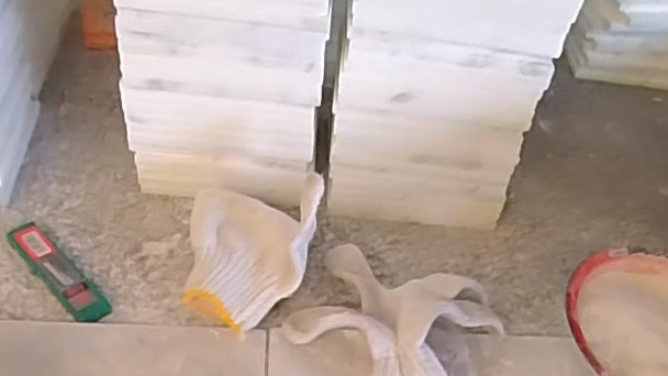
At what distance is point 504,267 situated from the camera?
1.958 feet

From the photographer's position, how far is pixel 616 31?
32.08 inches

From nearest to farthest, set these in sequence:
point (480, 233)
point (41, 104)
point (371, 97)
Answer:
point (371, 97)
point (480, 233)
point (41, 104)

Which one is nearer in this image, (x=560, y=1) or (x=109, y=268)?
(x=560, y=1)

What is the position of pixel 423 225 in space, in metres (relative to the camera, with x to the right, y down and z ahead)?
(0.080, 0.034, 0.622)

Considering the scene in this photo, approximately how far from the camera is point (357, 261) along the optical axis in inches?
21.59

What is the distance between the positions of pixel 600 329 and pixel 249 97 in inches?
12.24

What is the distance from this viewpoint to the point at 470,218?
2.032 feet

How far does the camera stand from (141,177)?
0.608m

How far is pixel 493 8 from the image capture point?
0.488 m

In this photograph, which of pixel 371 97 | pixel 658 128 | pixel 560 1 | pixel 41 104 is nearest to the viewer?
pixel 560 1

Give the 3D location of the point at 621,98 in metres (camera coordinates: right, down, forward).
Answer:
(0.347, -0.108, 0.838)

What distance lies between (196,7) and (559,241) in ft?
1.232

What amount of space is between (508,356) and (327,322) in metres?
0.141

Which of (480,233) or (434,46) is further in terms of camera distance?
(480,233)

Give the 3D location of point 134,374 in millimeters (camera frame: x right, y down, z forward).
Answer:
(-134, 125, 466)

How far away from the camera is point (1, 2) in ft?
1.916

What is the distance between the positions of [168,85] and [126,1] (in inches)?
2.85

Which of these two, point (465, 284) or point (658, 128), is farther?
point (658, 128)

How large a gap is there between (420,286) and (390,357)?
0.070m

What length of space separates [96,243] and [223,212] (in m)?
0.114

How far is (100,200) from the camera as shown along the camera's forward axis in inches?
23.75

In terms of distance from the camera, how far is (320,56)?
517 millimetres
